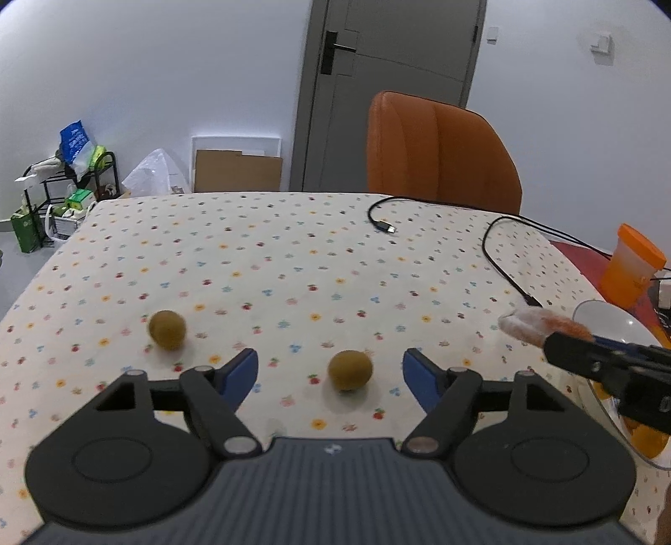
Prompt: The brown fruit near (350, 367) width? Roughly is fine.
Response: Just about 3 centimeters.

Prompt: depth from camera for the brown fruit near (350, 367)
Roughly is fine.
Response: About 18 centimeters.

